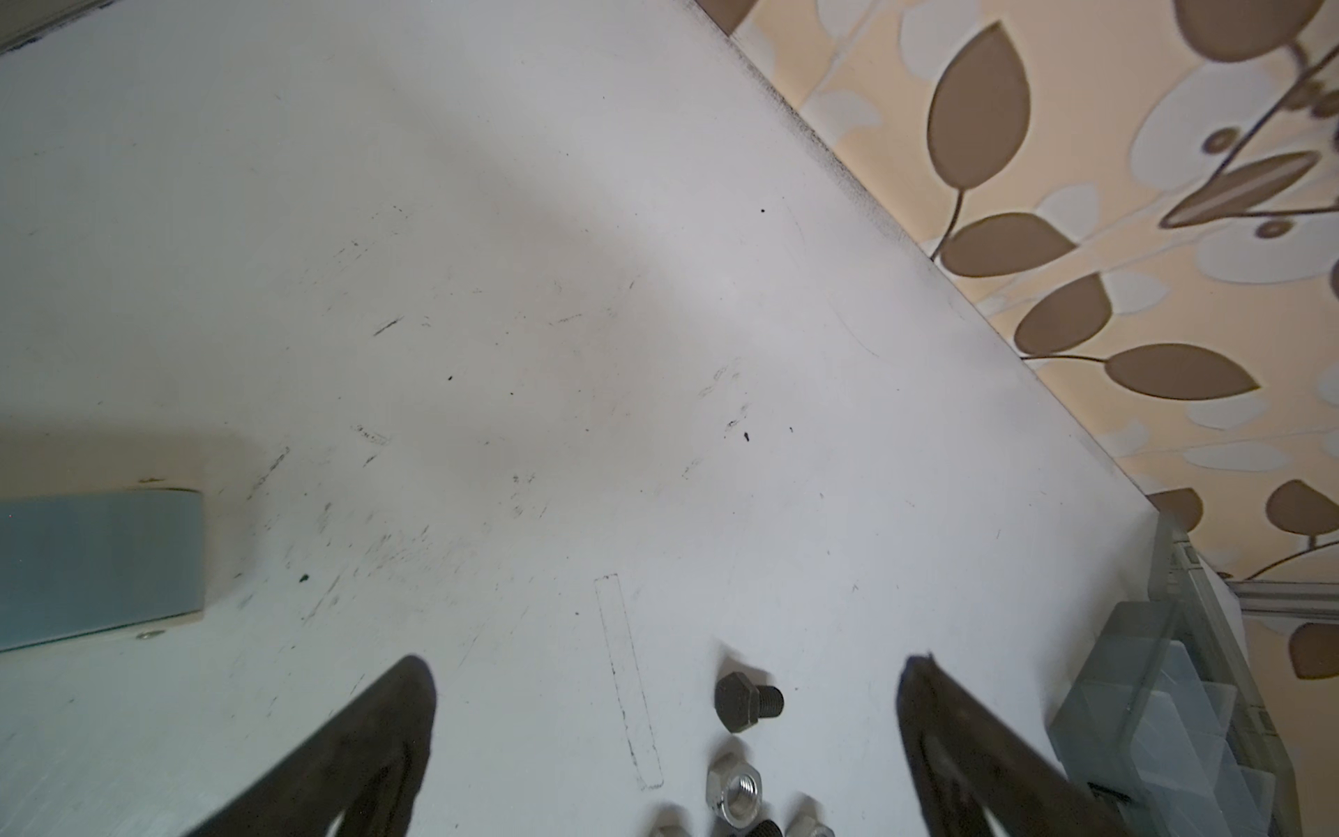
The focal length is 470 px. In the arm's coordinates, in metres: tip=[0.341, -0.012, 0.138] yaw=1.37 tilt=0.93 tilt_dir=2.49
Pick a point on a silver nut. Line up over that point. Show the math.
Silver nut: at (736, 790)
Where the gripper would land: (514, 640)
Error right in the image ≈ 0.107 m
Error up in the image ≈ -0.065 m
Image right, in the arm's axes = (cos(yaw), sin(yaw)) = (cos(1.37), sin(1.37)) = (0.199, 0.980)
Image up, in the arm's axes = (-sin(yaw), cos(yaw)) = (-0.980, 0.199)
Move = error right × image right + error up × image up = 0.107 × (0.199, 0.980) + (-0.065) × (-0.980, 0.199) = (0.085, 0.092) m
New position = tip + move = (0.341, -0.012) + (0.085, 0.092) = (0.426, 0.080) m
Length of the move = √(0.085² + 0.092²) = 0.125 m
Lined up before moving (within 0.02 m)? 0.125 ≥ 0.02, so no
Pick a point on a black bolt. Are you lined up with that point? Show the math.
Black bolt: at (747, 702)
Where the gripper would land: (514, 640)
Error right in the image ≈ 0.107 m
Error up in the image ≈ -0.029 m
Image right, in the arm's axes = (cos(yaw), sin(yaw)) = (cos(1.37), sin(1.37)) = (0.199, 0.980)
Image up, in the arm's axes = (-sin(yaw), cos(yaw)) = (-0.980, 0.199)
Move = error right × image right + error up × image up = 0.107 × (0.199, 0.980) + (-0.029) × (-0.980, 0.199) = (0.050, 0.099) m
New position = tip + move = (0.341, -0.012) + (0.050, 0.099) = (0.391, 0.087) m
Length of the move = √(0.050² + 0.099²) = 0.111 m
Lined up (within 0.02 m)? 0.111 ≥ 0.02, so no
